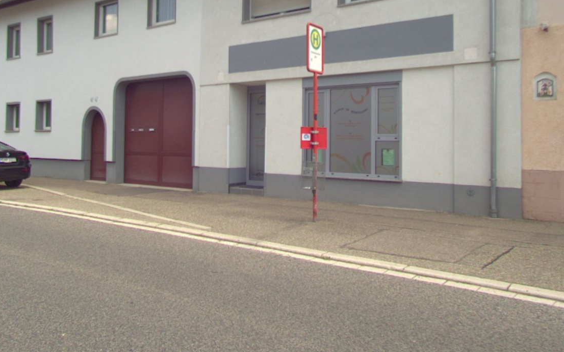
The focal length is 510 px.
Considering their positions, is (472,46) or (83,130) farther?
(83,130)

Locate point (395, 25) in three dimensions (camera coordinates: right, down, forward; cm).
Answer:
(212, -276, 961)

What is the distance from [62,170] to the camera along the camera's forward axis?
15886 millimetres

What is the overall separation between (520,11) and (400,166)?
3.26 m

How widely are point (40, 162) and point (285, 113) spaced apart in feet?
32.1

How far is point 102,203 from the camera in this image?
34.9 feet

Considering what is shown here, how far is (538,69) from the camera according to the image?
27.8 ft

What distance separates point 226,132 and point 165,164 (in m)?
2.60

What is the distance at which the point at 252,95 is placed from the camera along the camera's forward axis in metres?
12.4

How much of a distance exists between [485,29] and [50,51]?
537 inches

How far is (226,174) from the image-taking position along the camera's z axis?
39.7ft

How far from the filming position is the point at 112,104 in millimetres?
14310

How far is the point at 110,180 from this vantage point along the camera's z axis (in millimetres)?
14605

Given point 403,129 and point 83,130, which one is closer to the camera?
point 403,129

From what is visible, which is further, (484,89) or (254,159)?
(254,159)

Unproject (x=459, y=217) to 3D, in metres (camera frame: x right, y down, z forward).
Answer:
(2.91, 0.65, 8.87)

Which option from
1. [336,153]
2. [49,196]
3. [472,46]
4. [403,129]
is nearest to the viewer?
[472,46]

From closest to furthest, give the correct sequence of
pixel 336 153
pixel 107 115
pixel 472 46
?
pixel 472 46 < pixel 336 153 < pixel 107 115

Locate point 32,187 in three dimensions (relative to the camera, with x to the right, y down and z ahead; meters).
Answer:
(-7.06, 0.34, 13.87)

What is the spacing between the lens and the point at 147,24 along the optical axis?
13.4 metres

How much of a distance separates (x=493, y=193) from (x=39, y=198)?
9531 millimetres

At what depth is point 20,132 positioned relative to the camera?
16914 mm

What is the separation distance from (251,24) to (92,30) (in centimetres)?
617
